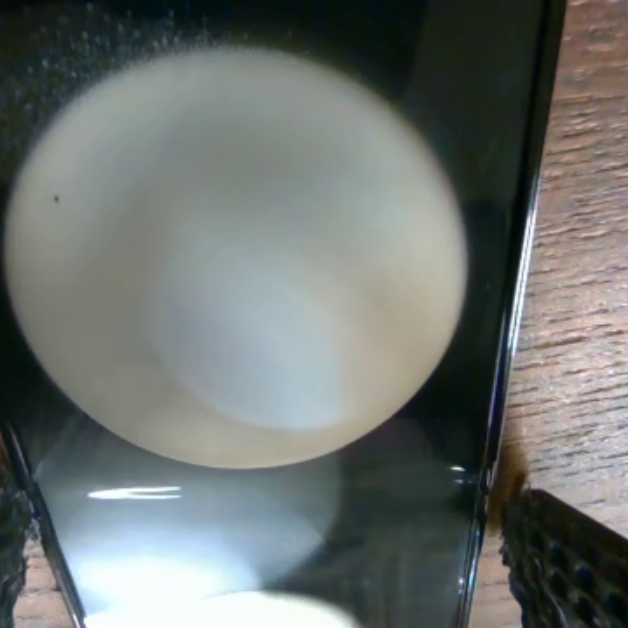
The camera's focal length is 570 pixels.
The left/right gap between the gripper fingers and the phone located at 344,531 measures 1.2 cm right.
